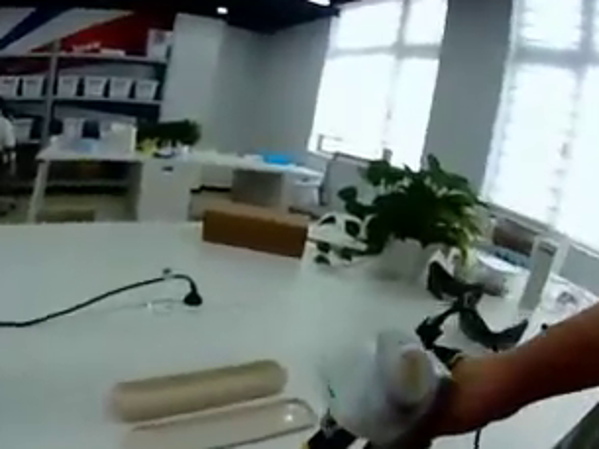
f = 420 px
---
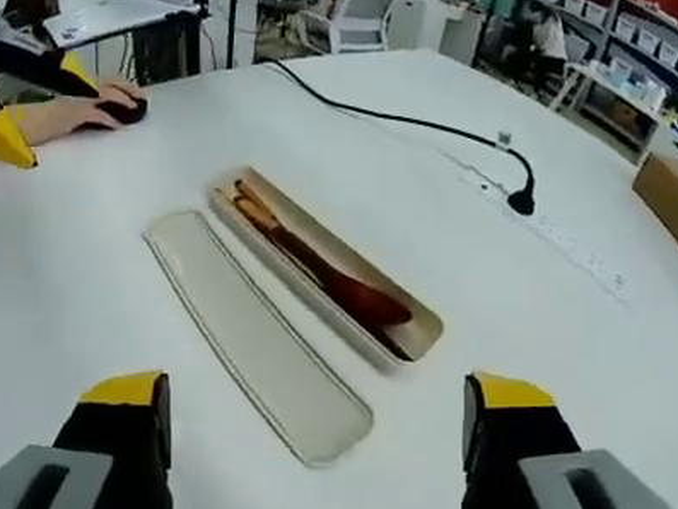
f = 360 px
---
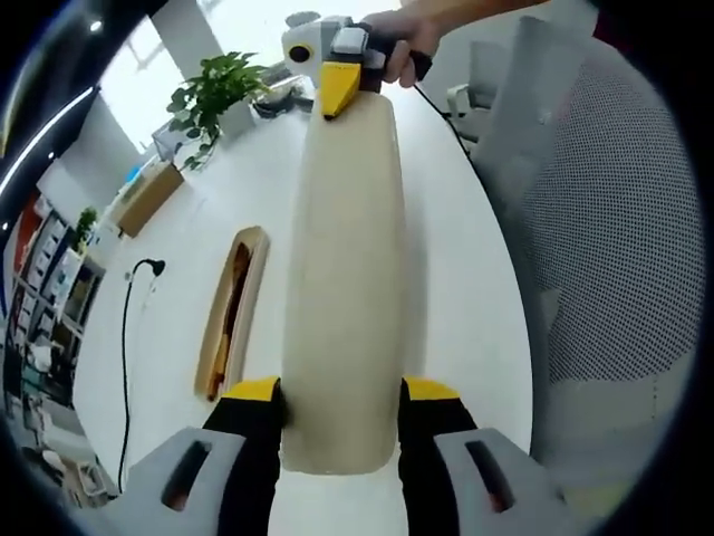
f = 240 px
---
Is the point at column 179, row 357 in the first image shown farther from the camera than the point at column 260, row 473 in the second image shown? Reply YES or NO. YES.
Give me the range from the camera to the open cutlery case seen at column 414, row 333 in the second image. 0.246 m.
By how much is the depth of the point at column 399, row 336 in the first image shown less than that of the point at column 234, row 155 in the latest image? 0.355 m.
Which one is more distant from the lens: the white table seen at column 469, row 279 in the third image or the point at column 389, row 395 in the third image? The white table seen at column 469, row 279 in the third image.
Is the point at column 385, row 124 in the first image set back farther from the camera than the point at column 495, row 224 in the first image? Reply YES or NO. YES.
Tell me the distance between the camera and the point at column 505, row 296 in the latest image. 0.195 m.
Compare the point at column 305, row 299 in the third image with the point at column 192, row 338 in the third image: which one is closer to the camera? The point at column 305, row 299 in the third image.
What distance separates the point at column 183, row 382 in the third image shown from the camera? 0.233 m.
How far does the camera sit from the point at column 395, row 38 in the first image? 3.903 m.
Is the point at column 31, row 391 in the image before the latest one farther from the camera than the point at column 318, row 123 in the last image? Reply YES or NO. YES.
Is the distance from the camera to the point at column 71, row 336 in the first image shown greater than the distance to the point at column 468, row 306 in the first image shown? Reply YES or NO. NO.
